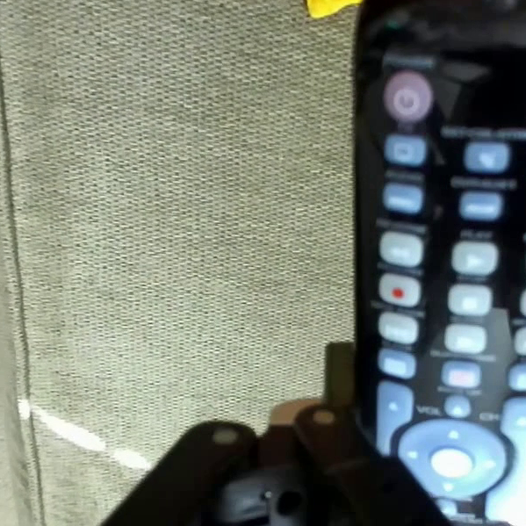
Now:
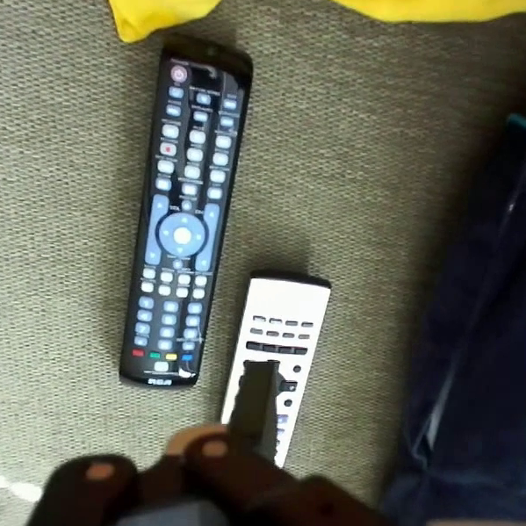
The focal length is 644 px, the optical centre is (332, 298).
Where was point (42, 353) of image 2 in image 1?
[195, 335]
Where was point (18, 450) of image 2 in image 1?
[161, 432]
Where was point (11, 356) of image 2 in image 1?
[164, 338]
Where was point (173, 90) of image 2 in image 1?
hidden
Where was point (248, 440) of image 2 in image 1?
on the gripper
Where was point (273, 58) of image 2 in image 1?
hidden
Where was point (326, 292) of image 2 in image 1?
hidden
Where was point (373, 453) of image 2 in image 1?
hidden
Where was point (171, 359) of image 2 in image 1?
hidden
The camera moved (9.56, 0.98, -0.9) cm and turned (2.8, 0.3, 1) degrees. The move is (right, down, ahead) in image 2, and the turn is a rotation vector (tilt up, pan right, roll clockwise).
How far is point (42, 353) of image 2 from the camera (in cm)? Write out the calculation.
Match in image 1: (195, 335)
Lens distortion: small
With the camera's turn undone = (195, 335) rotated by (-2.8, -0.3, -1) degrees = (192, 369)
Disparity in x = 192 - 42 = 150 px
Pixels from centre = 192 - 332 = -140 px
Depth = (focal length * move right - pixels from centre * move ahead) / disparity = (644 * 9.56 - (-140) * (-0.9)) / 150 = (6156.64 - 126) / 150 = 6030.64 / 150 = 40.2 cm
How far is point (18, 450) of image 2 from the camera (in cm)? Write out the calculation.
Match in image 1: (161, 432)
Lens distortion: small
With the camera's turn undone = (161, 432) rotated by (-2.8, -0.3, -1) degrees = (158, 468)
Disparity in x = 158 - 18 = 140 px
Pixels from centre = 158 - 332 = -174 px
Depth = (focal length * move right - pixels from centre * move ahead) / disparity = (644 * 9.56 - (-174) * (-0.9)) / 140 = (6156.64 - 156.6) / 140 = 6000.04 / 140 = 42.9 cm
